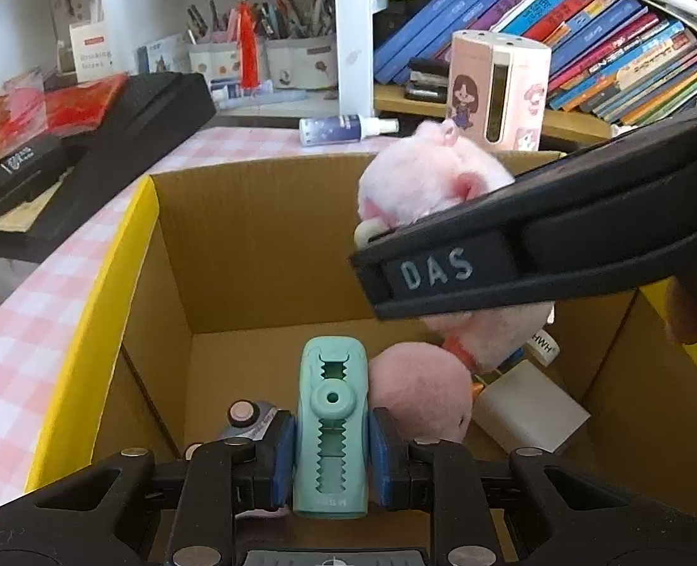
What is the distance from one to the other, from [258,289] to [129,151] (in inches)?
13.10

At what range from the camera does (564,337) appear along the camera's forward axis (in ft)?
0.86

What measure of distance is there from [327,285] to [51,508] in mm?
227

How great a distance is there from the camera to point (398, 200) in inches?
6.46

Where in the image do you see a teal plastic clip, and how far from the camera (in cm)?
[332,427], 12.8 cm

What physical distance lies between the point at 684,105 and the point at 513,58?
1.303 feet

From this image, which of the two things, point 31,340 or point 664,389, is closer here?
point 664,389

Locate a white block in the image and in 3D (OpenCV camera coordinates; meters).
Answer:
[530,405], at (0.093, 0.061, 0.221)

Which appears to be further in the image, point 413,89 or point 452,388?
point 413,89

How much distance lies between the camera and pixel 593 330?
0.749 ft

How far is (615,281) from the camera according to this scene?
0.225 ft

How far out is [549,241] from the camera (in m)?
0.07

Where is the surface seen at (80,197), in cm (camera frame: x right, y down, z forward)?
(-28.0, -9.3, 43.2)

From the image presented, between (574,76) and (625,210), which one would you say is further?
(574,76)

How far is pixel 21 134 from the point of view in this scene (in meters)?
0.50

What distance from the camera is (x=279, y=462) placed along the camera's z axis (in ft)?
0.33

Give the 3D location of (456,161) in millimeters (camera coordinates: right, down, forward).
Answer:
(39, -44, 163)

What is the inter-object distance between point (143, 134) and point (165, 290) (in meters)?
0.36

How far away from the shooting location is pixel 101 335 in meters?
0.15
